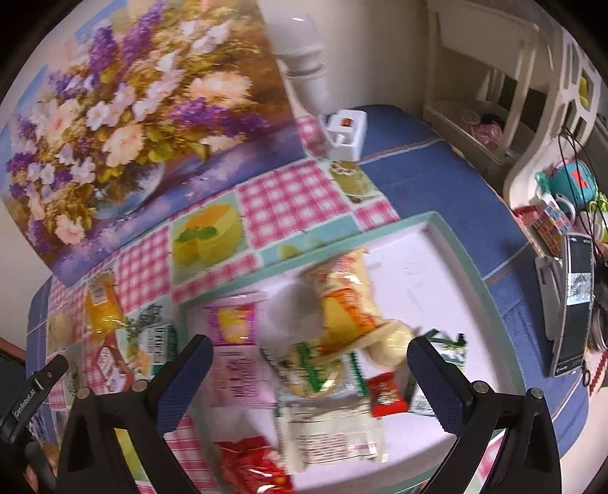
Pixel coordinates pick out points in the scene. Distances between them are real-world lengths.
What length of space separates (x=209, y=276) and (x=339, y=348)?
18.0 centimetres

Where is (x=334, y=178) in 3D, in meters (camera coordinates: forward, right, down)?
(0.299, 0.037, -0.121)

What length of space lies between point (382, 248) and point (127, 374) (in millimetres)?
341

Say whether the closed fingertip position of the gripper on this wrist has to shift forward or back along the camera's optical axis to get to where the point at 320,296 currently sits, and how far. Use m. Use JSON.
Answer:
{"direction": "forward", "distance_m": 0.052}

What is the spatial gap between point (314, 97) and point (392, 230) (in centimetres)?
15.1

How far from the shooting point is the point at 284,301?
0.755 ft

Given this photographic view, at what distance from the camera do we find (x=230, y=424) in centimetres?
18.1

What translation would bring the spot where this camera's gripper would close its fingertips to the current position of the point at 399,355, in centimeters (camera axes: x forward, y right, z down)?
(3.3, 7.0, 3.1)

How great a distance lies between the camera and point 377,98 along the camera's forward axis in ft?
1.24

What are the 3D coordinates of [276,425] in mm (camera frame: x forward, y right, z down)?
(176, -28, 144)

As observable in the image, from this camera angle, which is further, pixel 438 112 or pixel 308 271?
pixel 438 112

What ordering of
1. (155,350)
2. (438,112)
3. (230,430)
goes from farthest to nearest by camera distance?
(438,112) → (155,350) → (230,430)

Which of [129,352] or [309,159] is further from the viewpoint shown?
[309,159]

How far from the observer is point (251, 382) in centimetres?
16.8

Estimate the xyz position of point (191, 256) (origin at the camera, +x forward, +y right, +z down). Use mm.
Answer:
(280, -152, -15)

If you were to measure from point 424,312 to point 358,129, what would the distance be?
0.27 m

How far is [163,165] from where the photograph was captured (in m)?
0.27

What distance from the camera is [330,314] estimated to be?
165 millimetres

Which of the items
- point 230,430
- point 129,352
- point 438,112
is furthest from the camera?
point 438,112

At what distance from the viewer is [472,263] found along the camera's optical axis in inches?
7.32

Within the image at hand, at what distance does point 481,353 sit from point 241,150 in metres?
0.38

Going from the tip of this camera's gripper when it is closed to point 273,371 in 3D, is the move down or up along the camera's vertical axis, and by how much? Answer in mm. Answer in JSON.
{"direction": "down", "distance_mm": 51}

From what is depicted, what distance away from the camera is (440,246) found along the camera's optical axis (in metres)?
0.23

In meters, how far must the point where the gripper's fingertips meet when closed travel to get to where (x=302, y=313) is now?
0.09

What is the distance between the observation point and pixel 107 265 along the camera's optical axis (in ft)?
1.02

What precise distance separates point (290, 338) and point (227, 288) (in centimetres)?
7.9

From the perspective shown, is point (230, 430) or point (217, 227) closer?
point (230, 430)
